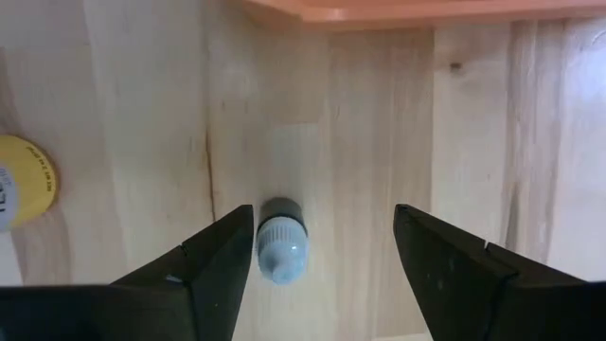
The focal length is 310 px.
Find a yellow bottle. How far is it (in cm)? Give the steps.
Location: (28, 175)
Edge pixels: (28, 142), (28, 219)
Size in the image = 219 - 142 = 77 px
True size: about 2.9 cm
Distance from the camera = focal length * true size / size in the image = 310 * 2.9 / 77 = 11.7 cm
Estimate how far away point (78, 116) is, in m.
0.12
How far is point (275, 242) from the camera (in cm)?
9.8
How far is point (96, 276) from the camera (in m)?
0.13
